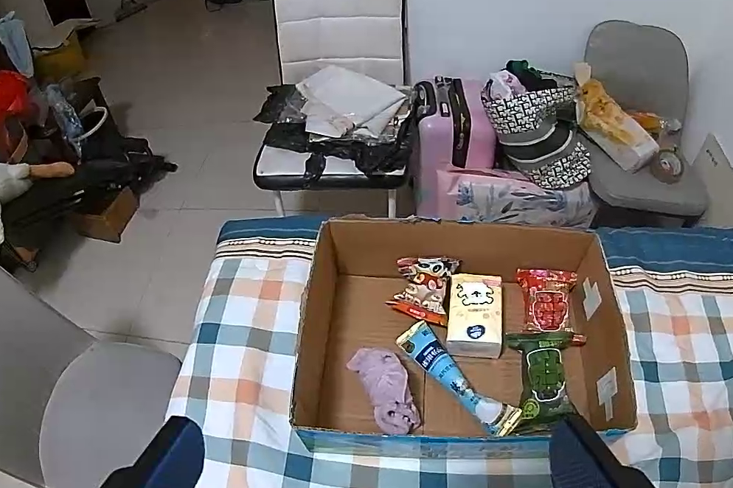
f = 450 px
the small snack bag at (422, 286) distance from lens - 53.5 centimeters.
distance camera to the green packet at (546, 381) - 46.5 centimeters.
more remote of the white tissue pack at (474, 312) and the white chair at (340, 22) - The white chair.
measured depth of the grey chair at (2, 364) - 71.1 centimeters.
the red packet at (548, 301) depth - 54.3 centimeters.
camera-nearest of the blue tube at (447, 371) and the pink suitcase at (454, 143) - The blue tube.
